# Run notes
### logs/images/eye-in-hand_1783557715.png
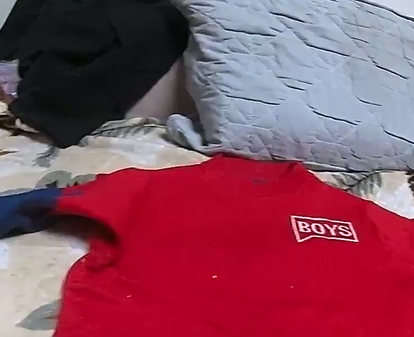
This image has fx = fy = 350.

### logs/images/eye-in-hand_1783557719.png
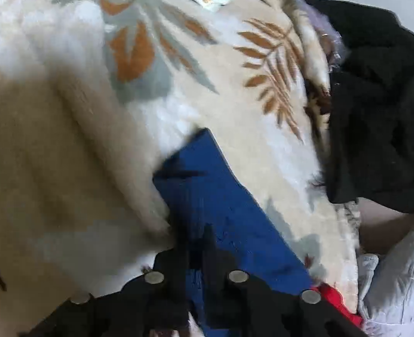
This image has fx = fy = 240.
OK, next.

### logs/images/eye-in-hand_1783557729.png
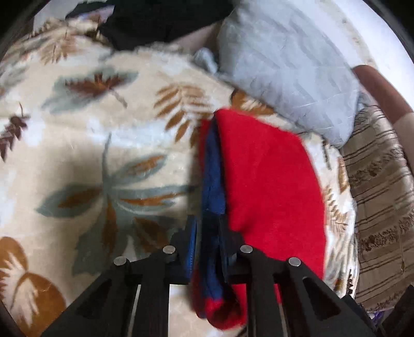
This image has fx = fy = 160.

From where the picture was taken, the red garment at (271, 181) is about 16 centimeters away.
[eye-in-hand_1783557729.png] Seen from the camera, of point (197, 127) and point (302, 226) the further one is point (197, 127).
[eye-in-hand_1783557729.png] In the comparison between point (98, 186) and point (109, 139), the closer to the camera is point (98, 186).
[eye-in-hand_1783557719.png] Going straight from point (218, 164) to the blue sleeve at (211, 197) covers 2 centimeters.
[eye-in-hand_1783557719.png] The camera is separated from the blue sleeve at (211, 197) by 13 centimeters.
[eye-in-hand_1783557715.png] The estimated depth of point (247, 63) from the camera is 51 centimeters.
